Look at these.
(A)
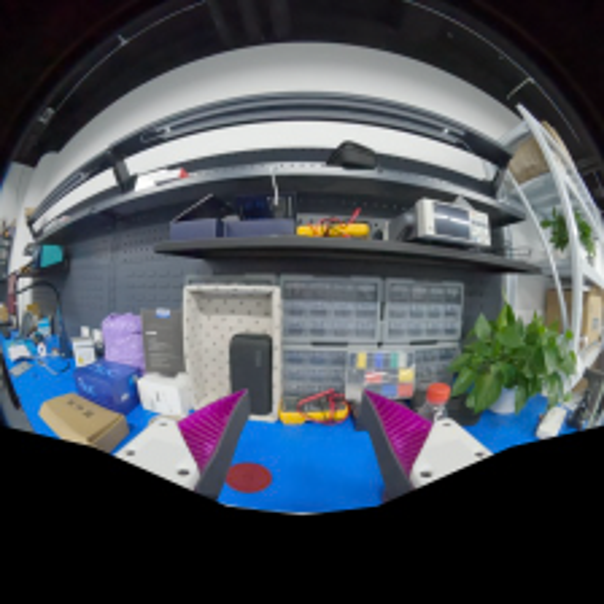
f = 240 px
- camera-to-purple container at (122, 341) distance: 57.0 cm.
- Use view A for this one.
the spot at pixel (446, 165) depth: 73.6 cm.
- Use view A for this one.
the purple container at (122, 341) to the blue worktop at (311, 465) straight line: 64.6 cm.
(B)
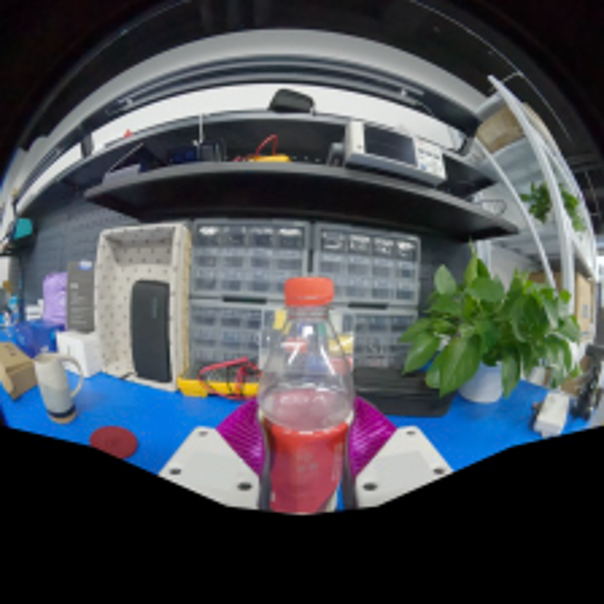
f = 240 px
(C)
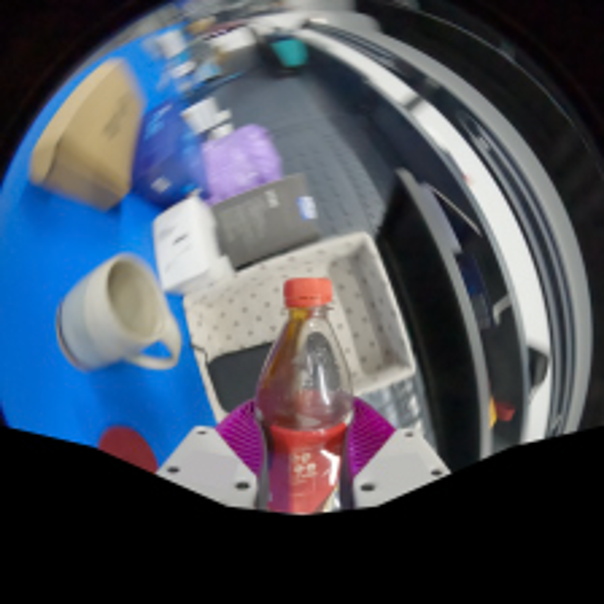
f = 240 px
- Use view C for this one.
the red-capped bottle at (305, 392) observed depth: 9.9 cm.
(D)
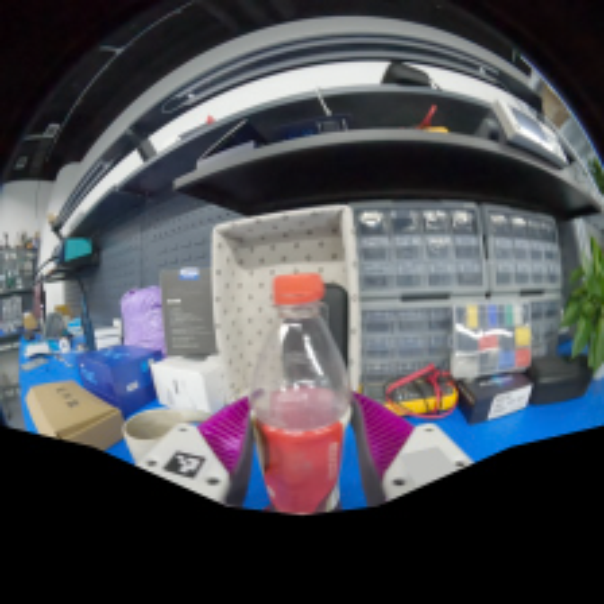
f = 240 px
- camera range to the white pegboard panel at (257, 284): 46.4 cm.
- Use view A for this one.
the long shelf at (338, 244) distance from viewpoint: 48.2 cm.
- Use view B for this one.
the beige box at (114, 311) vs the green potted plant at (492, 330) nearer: The green potted plant.
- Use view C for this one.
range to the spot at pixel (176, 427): 24.9 cm.
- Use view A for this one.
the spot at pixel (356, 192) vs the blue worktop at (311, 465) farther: The spot at pixel (356, 192).
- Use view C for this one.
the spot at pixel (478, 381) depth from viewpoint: 28.0 cm.
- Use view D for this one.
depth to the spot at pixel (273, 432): 10.4 cm.
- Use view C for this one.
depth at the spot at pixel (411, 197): 33.7 cm.
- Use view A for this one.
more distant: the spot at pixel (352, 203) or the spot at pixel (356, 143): The spot at pixel (352, 203).
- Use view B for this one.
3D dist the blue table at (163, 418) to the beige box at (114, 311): 34.5 cm.
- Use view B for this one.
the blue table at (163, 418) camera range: 30.7 cm.
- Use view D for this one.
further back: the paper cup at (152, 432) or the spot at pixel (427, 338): The spot at pixel (427, 338).
